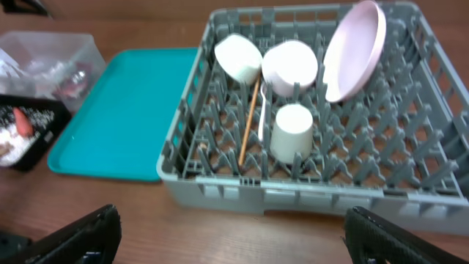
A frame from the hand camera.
- The grey dish rack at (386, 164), left of the hand or right of it?
- Right
- lateral/vertical alignment correction for the small white cup at (238, 55)
- Right by 9 millimeters / up by 10 millimeters
- After a 1000 millimeters push forward along its pointing axis, is the end effector still shy of the small white cup at (238, 55)?
- No
